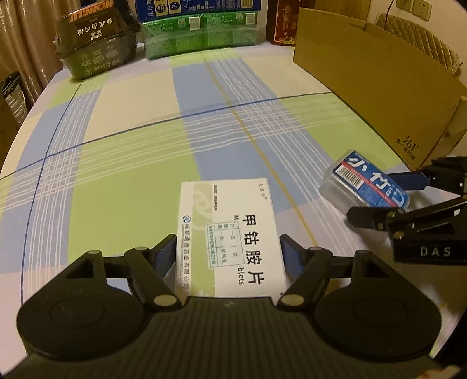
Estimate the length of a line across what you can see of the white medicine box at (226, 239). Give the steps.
True size ~ 6.6 cm
Edge pixels: (177, 239), (279, 241)
Size in the image = sqrt((279 - 177)**2 + (241 - 239)**2) = 102 px
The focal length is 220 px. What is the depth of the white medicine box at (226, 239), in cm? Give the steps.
Distance from the camera = focal length * true size / size in the image = 220 * 6.6 / 102 = 14.2 cm
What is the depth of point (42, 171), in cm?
21.6
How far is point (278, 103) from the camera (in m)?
0.291
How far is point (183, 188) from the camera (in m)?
0.161
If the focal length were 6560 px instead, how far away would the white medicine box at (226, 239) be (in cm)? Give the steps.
Distance from the camera = focal length * true size / size in the image = 6560 * 6.6 / 102 = 424.5 cm
